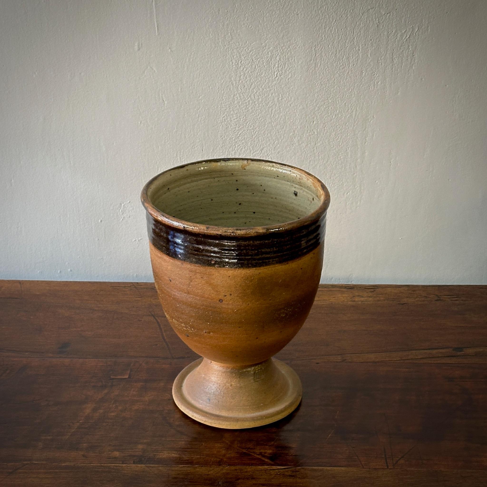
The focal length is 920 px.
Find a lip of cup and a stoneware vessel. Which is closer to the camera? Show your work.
Lip of cup: pixel (225, 172), depth ≈ 53.9 cm
Stoneware vessel: pixel (236, 279), depth ≈ 46.6 cm
Depths: 46.6 < 53.9
Answer: stoneware vessel
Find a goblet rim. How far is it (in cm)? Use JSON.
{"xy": [234, 229], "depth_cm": 45.6}
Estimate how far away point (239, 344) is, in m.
0.491
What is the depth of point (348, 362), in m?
0.569
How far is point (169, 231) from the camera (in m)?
0.470
